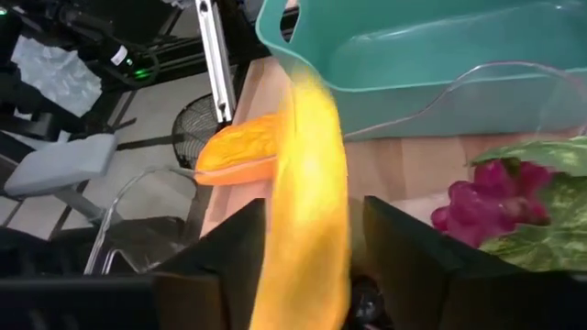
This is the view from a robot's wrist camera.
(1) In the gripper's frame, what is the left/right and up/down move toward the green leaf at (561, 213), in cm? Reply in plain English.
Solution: Approximately 6.5cm to the right and 1.3cm up.
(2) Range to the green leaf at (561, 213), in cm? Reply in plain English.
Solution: Approximately 8.3cm.
